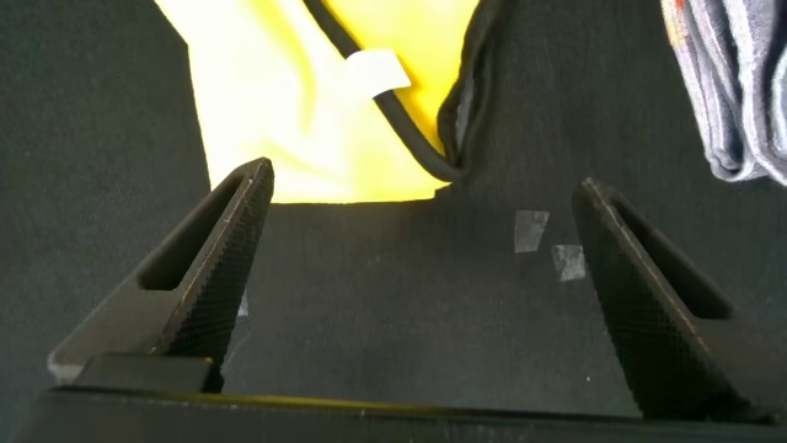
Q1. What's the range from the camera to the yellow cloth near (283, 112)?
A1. It's 0.189 m away.

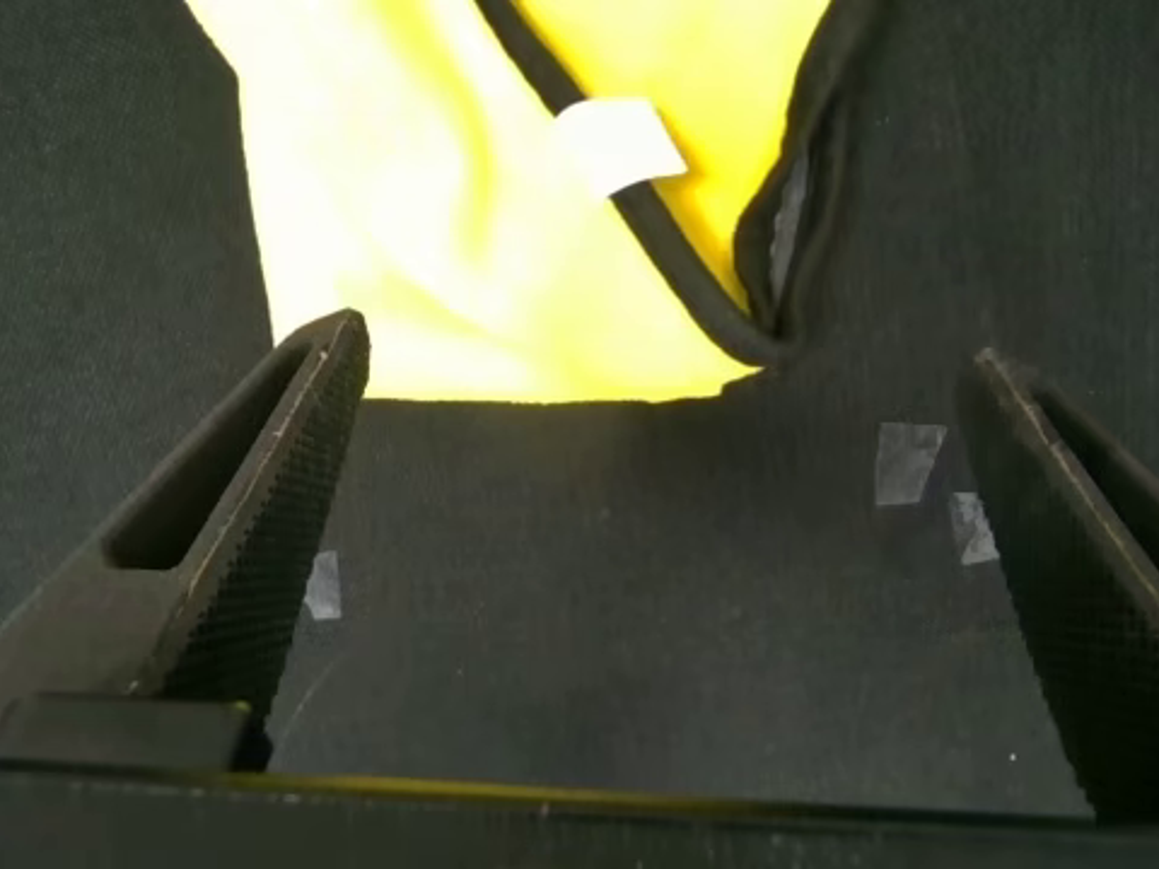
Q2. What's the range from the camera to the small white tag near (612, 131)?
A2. It's 0.185 m away.

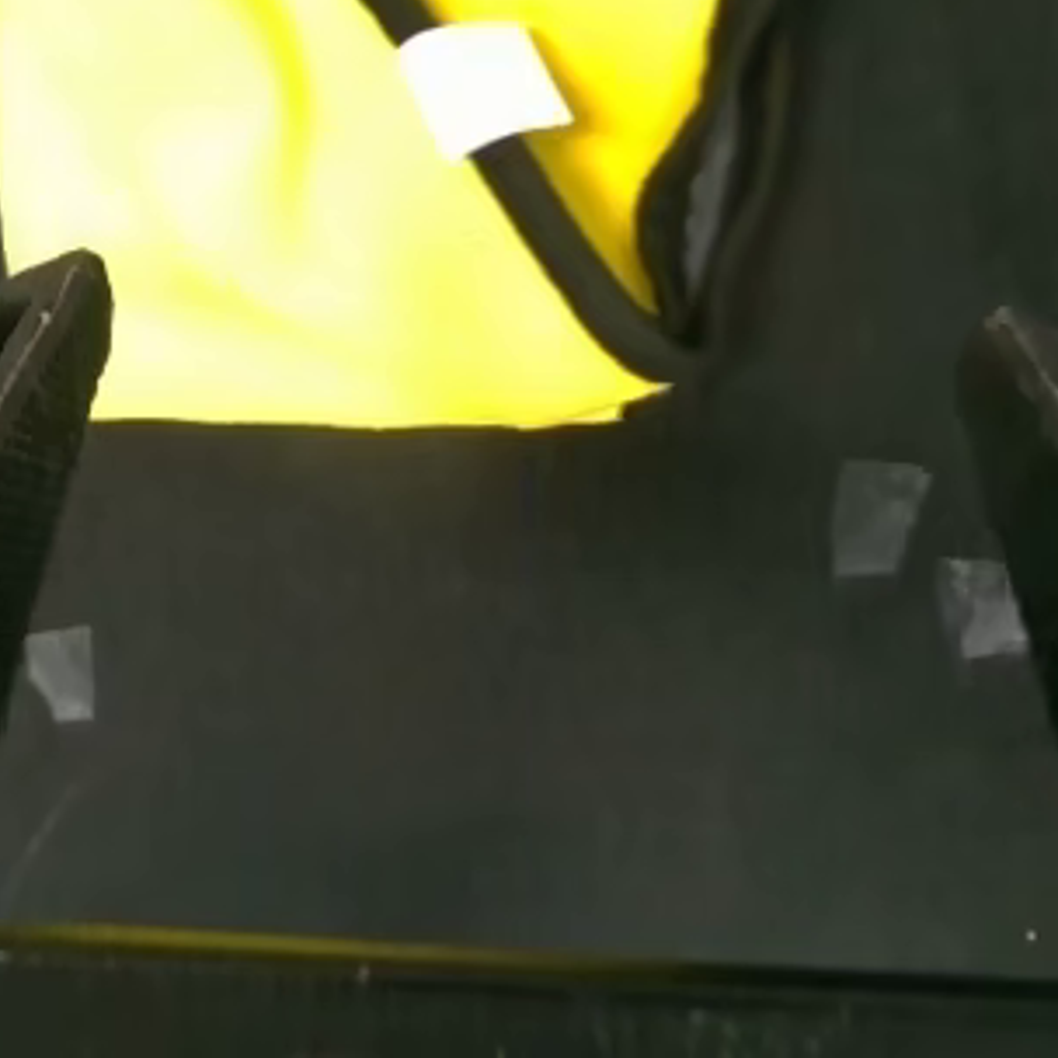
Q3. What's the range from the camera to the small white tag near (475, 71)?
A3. It's 0.200 m away.

